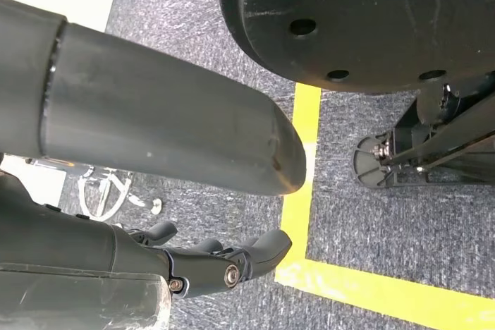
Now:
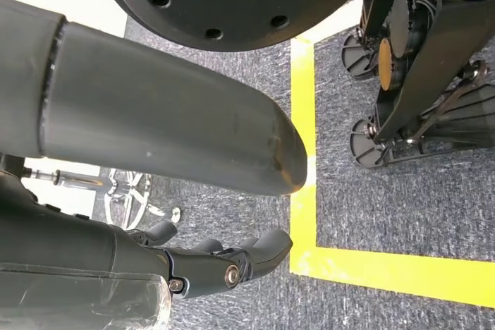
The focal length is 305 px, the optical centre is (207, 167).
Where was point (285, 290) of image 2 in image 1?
[268, 299]
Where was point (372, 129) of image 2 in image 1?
[383, 151]
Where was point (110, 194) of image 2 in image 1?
[85, 176]
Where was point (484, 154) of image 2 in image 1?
[487, 190]
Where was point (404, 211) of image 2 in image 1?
[400, 235]
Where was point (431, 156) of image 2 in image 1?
[434, 185]
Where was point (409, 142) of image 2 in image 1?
[418, 169]
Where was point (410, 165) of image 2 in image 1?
[411, 190]
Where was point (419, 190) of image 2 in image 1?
[418, 216]
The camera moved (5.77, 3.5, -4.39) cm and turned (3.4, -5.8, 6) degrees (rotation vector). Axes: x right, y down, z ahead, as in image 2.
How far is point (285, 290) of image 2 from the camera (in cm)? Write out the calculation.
Same point in image 1: (268, 299)
Lens distortion: small
Corrected for the turn = (268, 299) rotated by (-3.4, 5.8, -6) degrees = (318, 316)
Parallax in x = 318 - 285 = 33 px
Pixels from centre = 318 - 207 = 111 px
Depth = (focal length × move right - pixels from centre × move ahead) / parallax = (305 × 5.77 - 111 × (-4.39)) / 33 = (1759.85 - (-487.29)) / 33 = 2247.14 / 33 = 68.1 cm
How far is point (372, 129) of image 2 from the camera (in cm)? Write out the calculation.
Same point in image 1: (383, 151)
Lens distortion: small
Corrected for the turn = (383, 151) rotated by (-3.4, 5.8, -6) degrees = (424, 147)
Parallax in x = 424 - 372 = 52 px
Pixels from centre = 424 - 207 = 217 px
Depth = (focal length × move right - pixels from centre × move ahead) / parallax = (305 × 5.77 - 217 × (-4.39)) / 52 = (1759.85 - (-952.63)) / 52 = 2712.48 / 52 = 52.2 cm
